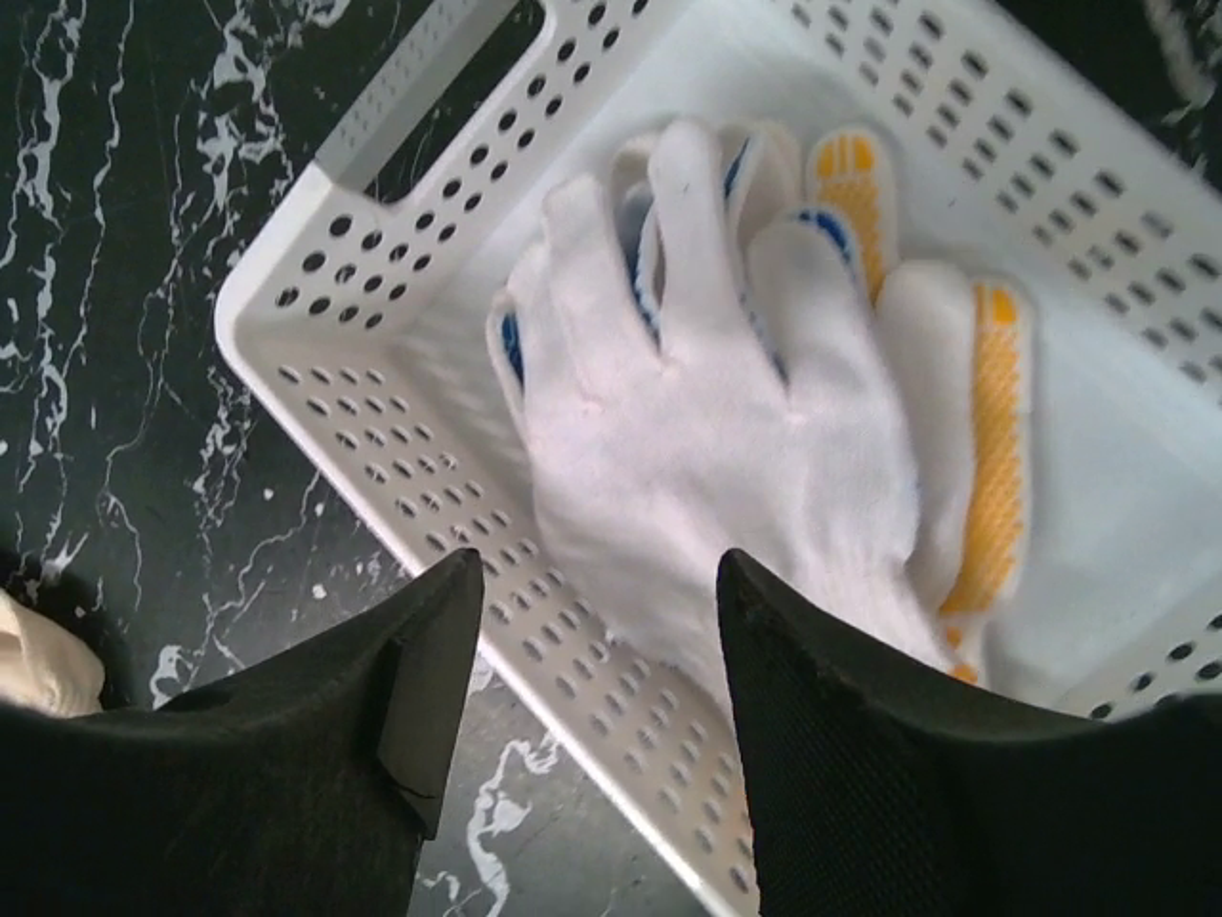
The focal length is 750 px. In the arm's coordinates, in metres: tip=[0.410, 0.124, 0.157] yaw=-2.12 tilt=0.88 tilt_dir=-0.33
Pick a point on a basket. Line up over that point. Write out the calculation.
Basket: pixel (354, 304)
Where the gripper would land: (683, 523)
Error right in the picture ≈ -0.118 m
Error up in the picture ≈ 0.076 m
Picture right, in the arm's axes = (cos(yaw), sin(yaw)) = (cos(-2.12), sin(-2.12)) = (-0.522, -0.853)
Picture up, in the arm's axes = (-sin(yaw), cos(yaw)) = (0.853, -0.522)
Move = error right * picture right + error up * picture up = -0.118 * (-0.522, -0.853) + 0.076 * (0.853, -0.522) = (0.126, 0.061) m
Target = tip + move = (0.410, 0.124) + (0.126, 0.061) = (0.536, 0.185) m
Distance to move = sqrt(0.126^2 + 0.061^2) = 0.140 m
Lined up already (within 0.02 m)? 0.140 >= 0.02, so no
